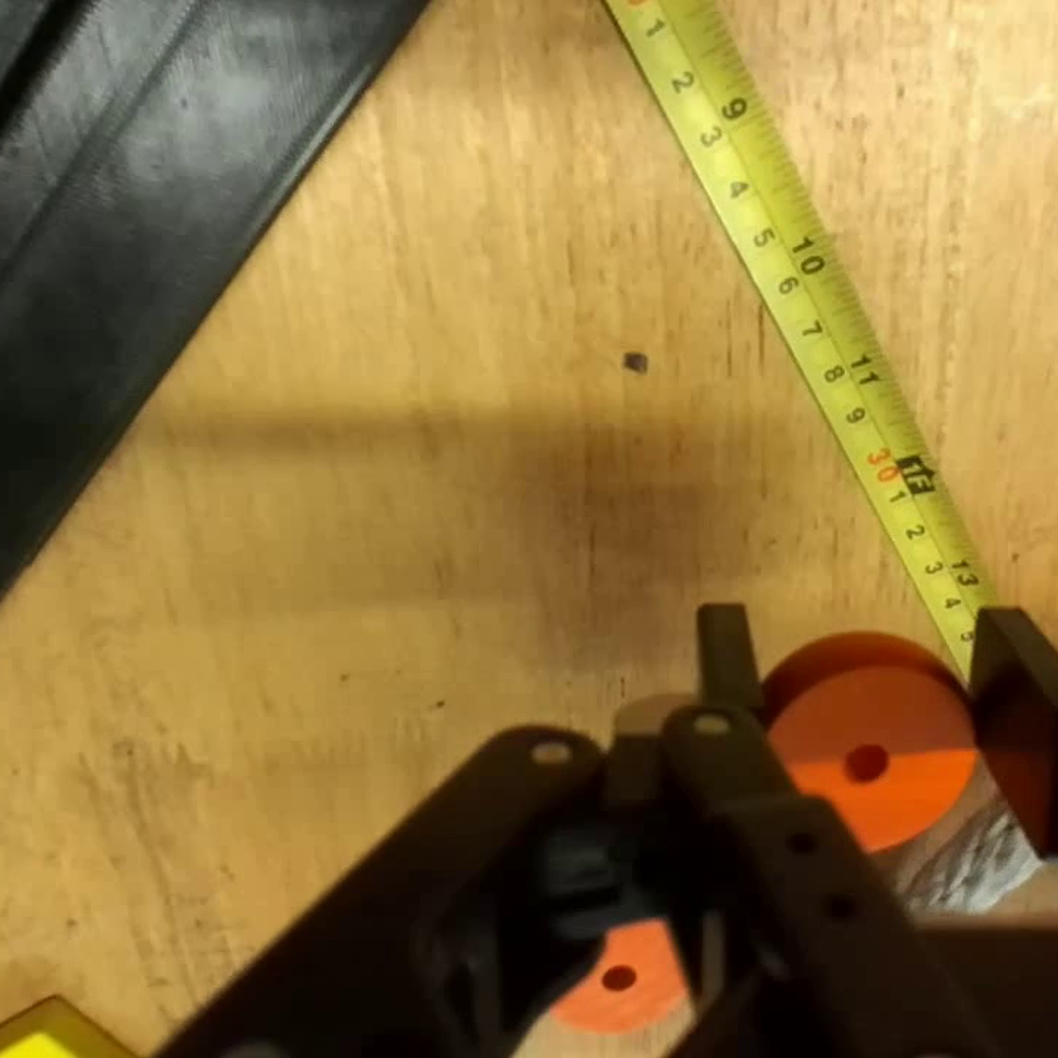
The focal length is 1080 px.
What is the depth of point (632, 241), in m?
0.19
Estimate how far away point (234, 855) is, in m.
0.23
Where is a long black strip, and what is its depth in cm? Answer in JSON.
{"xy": [206, 137], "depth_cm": 16.6}
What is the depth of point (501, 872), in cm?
10.0
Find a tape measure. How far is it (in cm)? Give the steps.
Location: (833, 354)
Edges: (784, 338), (858, 299)
Apparent size = √((858 − 784)² + (338 − 299)²) = 84 px
Physical size ≈ 1.5 cm
Depth = focal length × physical size ÷ apparent size = 1080 × 1.5 ÷ 84 = 19.3 cm
